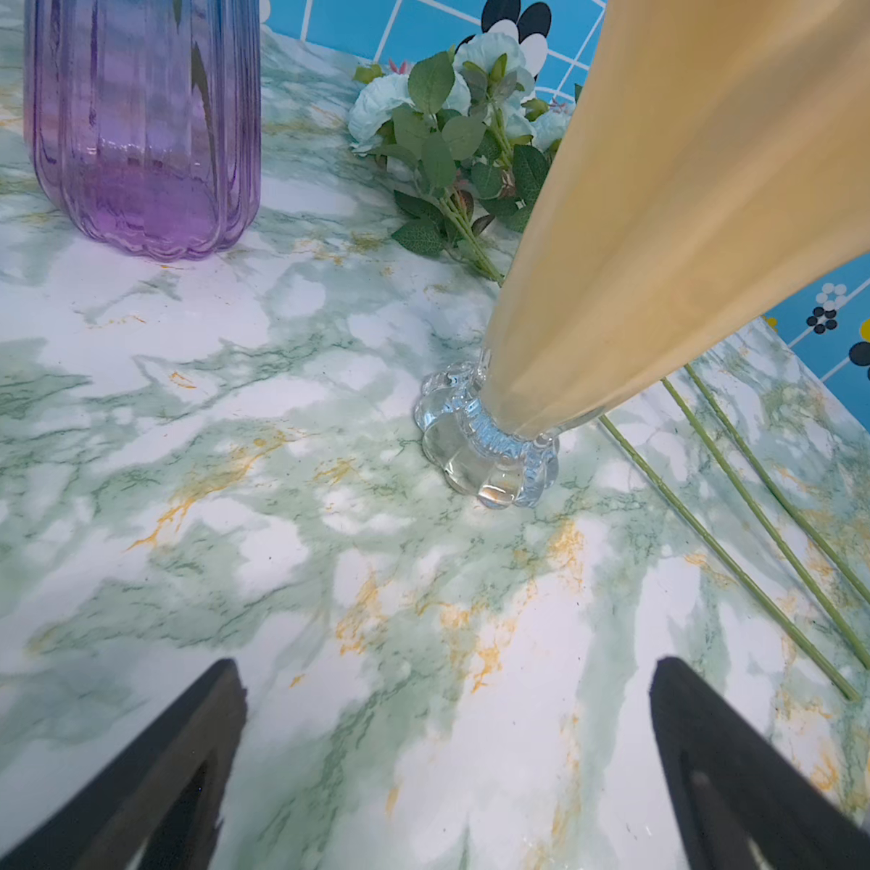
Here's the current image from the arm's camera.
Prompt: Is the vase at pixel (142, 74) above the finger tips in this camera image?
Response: Yes

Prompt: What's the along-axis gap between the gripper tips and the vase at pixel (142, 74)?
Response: Approx. 18.9 cm

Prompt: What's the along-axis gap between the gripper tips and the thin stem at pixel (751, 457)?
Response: Approx. 28.6 cm

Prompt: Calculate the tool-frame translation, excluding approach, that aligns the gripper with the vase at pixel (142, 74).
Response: Left 13.0 cm and up 11.4 cm

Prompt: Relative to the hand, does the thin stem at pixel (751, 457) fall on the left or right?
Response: Right

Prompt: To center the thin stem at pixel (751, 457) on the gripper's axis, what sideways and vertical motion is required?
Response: Right 26.3 cm and down 13.2 cm

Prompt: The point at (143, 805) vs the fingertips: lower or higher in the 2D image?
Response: Lower

